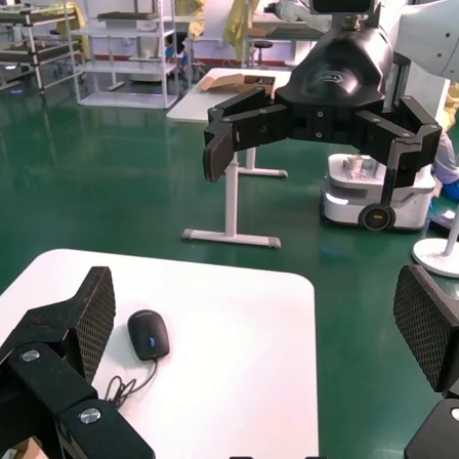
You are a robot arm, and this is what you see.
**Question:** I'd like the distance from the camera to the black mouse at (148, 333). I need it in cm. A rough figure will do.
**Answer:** Estimated at 70 cm.

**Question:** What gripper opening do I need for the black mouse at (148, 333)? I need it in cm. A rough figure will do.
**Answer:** Just about 6 cm.

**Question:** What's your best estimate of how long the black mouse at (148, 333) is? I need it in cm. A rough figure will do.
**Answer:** About 8 cm, I think.

